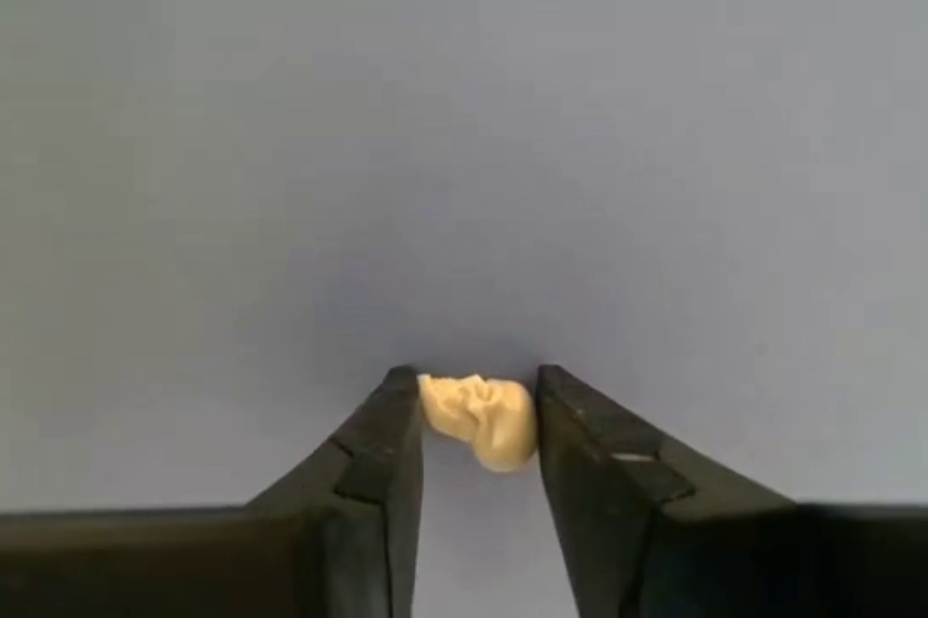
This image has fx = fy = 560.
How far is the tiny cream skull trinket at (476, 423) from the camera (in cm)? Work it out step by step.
True size ≈ 1.5 cm
Edges: (476, 374), (476, 457)
Apparent size = 457 − 374 = 83 px
Depth = focal length × true size ÷ apparent size = 560 × 1.5 ÷ 83 = 10.1 cm
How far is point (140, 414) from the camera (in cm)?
10.7
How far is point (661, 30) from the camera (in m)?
0.093
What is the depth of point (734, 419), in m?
0.112
